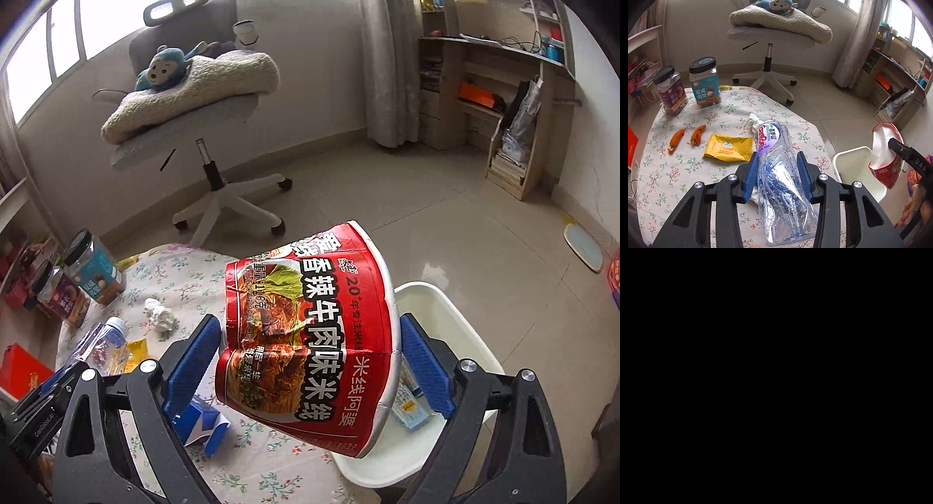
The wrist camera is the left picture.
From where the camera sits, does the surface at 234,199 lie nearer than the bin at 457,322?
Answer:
no
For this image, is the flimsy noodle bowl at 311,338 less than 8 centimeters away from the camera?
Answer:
no
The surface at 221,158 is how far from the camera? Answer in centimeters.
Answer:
roughly 116.4 centimeters
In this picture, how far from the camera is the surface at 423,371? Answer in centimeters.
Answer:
roughly 8.0 centimeters
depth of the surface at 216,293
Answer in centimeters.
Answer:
roughly 37.0 centimeters
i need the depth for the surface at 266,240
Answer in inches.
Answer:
roughly 33.6 inches
